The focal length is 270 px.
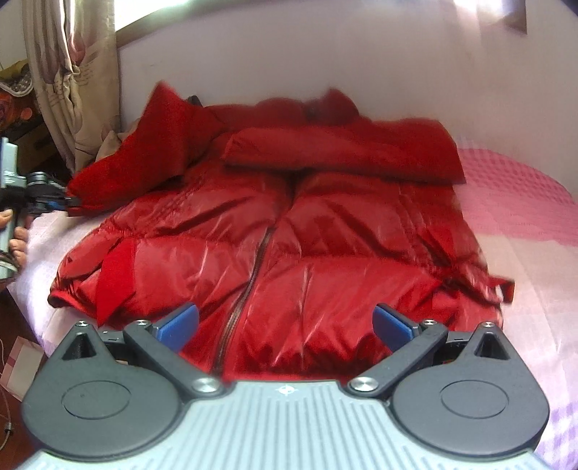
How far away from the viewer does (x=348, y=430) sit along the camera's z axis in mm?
40

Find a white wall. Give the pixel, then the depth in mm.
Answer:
(289, 54), 420 mm

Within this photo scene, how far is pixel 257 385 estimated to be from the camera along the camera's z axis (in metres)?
0.05

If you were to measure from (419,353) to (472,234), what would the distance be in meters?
0.22

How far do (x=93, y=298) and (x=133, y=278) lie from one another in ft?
0.14

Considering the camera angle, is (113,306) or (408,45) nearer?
(113,306)

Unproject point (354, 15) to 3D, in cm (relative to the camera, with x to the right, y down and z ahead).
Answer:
(12.0, -39.4, 33.6)

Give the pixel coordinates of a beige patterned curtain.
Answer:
(72, 90)

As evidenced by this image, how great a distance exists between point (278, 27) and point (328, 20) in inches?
3.76

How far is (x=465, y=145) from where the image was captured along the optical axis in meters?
0.41

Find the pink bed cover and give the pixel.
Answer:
(524, 217)

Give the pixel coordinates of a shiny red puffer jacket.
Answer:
(289, 235)

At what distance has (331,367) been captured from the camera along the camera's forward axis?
0.15 m

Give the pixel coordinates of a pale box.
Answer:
(18, 365)

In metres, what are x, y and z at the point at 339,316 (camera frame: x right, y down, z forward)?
(0.033, 0.046, 0.159)

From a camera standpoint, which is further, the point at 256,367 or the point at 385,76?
the point at 385,76

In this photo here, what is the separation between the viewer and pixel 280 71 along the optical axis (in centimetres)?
44.7

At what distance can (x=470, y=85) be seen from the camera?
341mm

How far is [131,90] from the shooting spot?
0.56m

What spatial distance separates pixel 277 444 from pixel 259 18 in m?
0.58

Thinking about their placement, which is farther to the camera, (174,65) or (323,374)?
(174,65)

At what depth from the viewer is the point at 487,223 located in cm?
28.4
